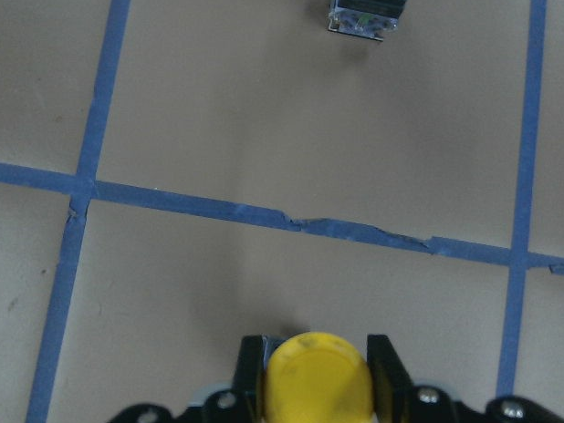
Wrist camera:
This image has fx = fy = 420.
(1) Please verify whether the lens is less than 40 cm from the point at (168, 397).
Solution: yes
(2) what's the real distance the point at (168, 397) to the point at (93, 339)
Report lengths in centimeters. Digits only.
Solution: 4.8
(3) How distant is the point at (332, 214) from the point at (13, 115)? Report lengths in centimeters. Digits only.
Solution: 17.4
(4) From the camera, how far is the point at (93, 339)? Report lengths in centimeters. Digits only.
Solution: 21.4
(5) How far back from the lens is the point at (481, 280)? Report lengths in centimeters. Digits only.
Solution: 23.3
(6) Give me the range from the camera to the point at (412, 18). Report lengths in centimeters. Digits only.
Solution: 23.9
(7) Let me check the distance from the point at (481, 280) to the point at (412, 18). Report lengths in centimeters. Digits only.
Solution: 15.1
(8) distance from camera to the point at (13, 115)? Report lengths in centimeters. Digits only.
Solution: 21.8
